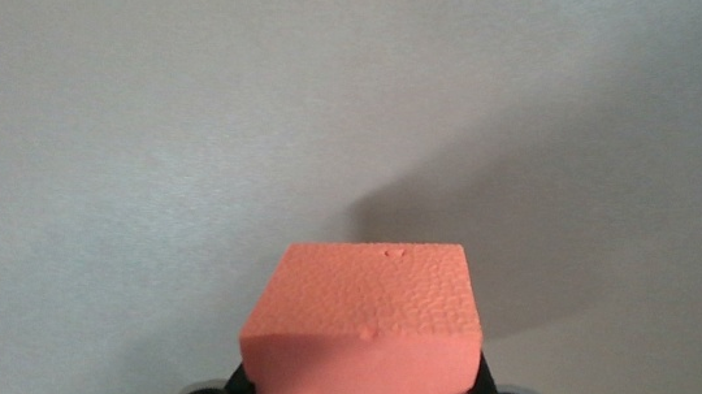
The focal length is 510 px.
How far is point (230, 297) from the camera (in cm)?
21.6
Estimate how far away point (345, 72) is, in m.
0.197
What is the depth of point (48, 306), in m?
0.219
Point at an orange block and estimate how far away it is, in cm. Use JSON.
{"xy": [363, 338], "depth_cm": 11.8}
